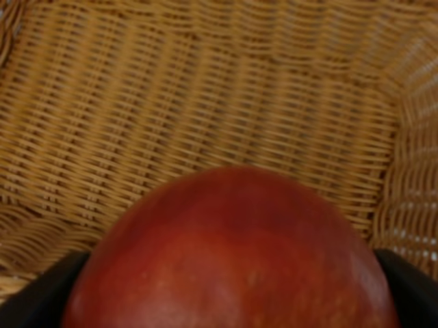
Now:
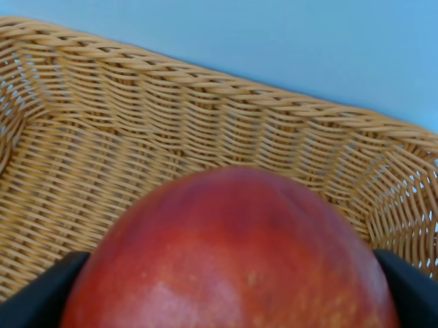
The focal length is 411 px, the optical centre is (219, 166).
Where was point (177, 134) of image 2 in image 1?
[187, 13]
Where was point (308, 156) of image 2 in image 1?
[334, 32]
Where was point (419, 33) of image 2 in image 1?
out of view
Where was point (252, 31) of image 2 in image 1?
out of view
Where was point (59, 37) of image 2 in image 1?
out of view
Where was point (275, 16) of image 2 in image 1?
out of view
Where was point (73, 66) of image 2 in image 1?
out of view
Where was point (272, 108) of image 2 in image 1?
out of view
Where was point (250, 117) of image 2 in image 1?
out of view
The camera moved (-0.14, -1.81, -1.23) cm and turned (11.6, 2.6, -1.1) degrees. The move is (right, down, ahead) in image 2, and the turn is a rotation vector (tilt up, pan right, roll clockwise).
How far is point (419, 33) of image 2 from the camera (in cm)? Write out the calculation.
Same point in image 1: out of view, so can't triangulate
Depth ≈ 18.7 cm
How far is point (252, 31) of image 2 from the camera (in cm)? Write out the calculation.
Same point in image 1: out of view, so can't triangulate
Depth ≈ 20.8 cm
